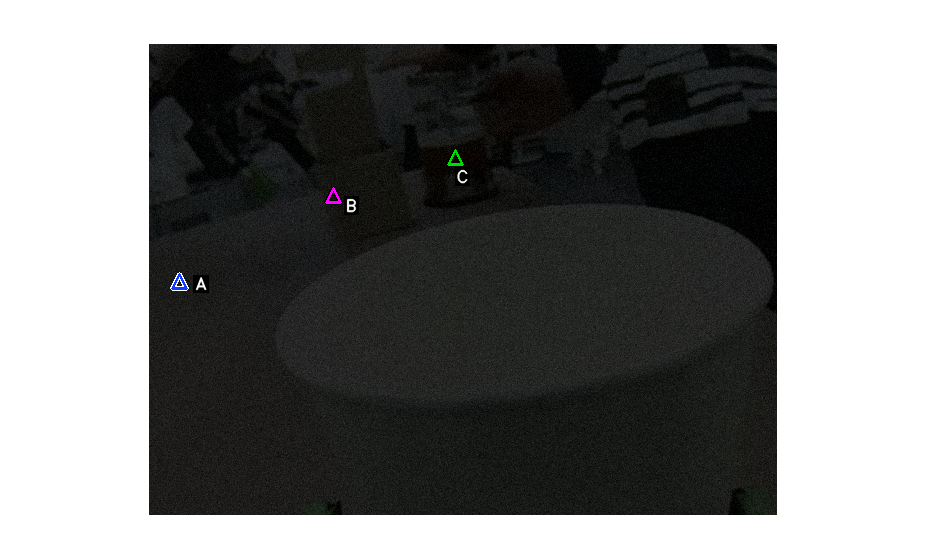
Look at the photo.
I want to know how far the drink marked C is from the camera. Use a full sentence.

From the lens, the drink marked C is about 33.2 in away.

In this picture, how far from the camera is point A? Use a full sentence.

The camera is separated from point A by 30.6 in.

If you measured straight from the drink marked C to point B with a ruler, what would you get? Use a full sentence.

Going straight from the drink marked C to point B covers 6.8 in.

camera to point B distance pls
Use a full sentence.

From where the picture was taken, point B is about 29.6 in away.

